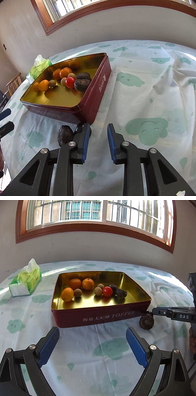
<question>How far away from the viewer does the green tissue pack at column 25, row 283 sit, in millimeters? Format: JSON</question>
<answer>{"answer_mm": 231}</answer>
<question>Depth check: is the dark red tin at column 101, row 316 in front of the red tomato at column 107, row 291 from the camera's point of view? Format: JSON</question>
<answer>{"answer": true}</answer>
<question>Not the pixel distance, the real one: how far is the red tomato at column 107, row 291 from the point at column 49, row 271, in millimeters? Format: JSON</question>
<answer>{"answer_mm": 341}</answer>
